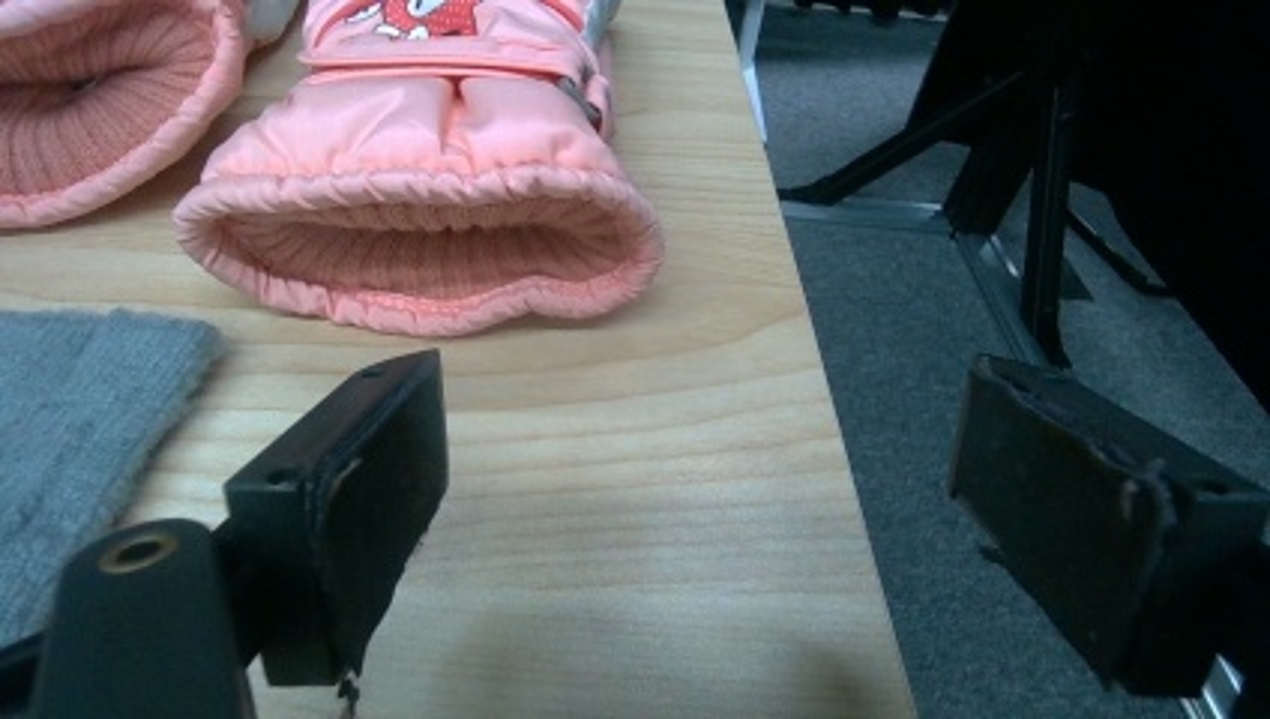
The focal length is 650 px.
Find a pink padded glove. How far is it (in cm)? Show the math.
Position in the image: (420, 205)
Endpoints: (208, 167), (621, 167)
Size in the image = 621 - 208 = 413 px
True size ≈ 8.6 cm
Depth = focal length × true size / size in the image = 650 × 8.6 / 413 = 13.5 cm
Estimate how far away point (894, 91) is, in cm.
163.6
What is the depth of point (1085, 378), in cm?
103.0
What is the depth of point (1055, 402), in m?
0.08
